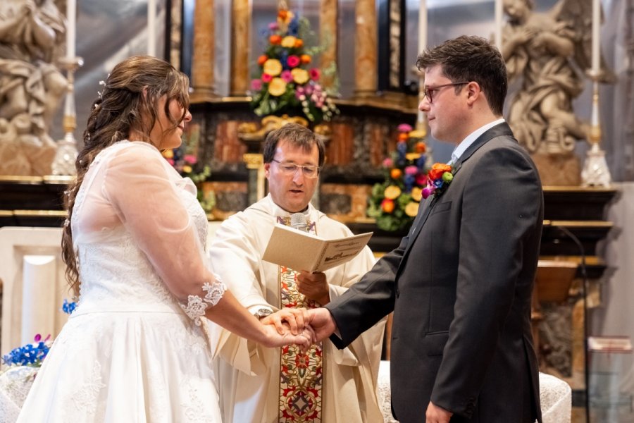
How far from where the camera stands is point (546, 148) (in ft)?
23.9

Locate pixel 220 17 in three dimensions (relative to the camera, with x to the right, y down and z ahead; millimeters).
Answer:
(-875, -1766, 8117)

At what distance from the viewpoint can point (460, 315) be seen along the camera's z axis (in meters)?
2.62

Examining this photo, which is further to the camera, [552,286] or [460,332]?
[552,286]

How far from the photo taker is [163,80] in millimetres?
2850

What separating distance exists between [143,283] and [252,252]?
1.06 metres

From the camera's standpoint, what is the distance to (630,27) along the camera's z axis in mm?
7668

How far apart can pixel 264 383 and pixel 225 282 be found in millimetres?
436

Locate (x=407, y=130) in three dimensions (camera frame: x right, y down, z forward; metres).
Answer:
(0.65, -0.59, 6.44)

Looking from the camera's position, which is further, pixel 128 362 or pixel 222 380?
pixel 222 380

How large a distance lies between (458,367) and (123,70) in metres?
1.39

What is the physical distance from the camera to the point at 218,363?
3709 mm

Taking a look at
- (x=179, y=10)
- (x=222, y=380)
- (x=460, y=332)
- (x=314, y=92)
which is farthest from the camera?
(x=179, y=10)

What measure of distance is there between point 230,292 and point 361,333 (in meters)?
0.79

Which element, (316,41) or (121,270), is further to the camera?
(316,41)

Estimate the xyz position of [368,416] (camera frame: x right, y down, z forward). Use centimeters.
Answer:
(21, 84, 367)

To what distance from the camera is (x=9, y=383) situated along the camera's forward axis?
3.67m

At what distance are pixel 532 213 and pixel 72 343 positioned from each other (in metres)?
1.43

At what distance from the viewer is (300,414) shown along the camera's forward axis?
12.1 feet

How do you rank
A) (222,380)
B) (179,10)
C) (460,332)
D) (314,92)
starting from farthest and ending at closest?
(179,10)
(314,92)
(222,380)
(460,332)

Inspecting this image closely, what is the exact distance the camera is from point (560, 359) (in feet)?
22.6

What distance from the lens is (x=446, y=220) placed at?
9.29 feet

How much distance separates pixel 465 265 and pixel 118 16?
6680mm
